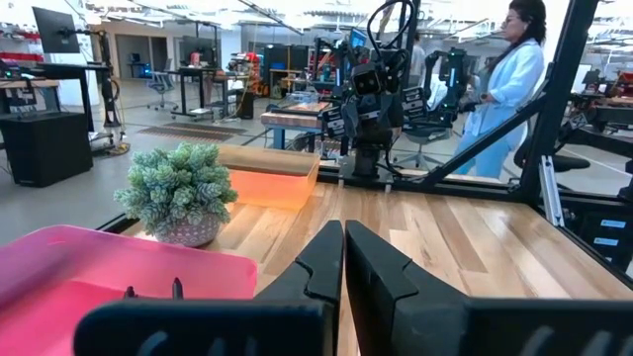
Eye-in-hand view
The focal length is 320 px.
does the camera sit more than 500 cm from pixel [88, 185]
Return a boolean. false
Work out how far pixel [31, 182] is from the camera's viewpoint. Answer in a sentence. The range from the camera to pixel [31, 182] is 284 cm.
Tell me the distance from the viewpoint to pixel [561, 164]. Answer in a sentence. Relative to the camera, pixel [561, 164] sits at a depth of 296 cm.
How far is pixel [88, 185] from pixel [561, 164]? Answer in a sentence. The direct distance between pixel [88, 185] and pixel [561, 164] works out to 441 cm.
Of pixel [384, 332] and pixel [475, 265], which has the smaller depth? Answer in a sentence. Checking pixel [384, 332] against pixel [475, 265], the one with less depth is pixel [384, 332].
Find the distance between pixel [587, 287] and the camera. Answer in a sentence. Relative to the camera, pixel [587, 287] sits at a depth of 43 cm.
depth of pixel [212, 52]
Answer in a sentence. From the lens, pixel [212, 52] is about 480 cm away.
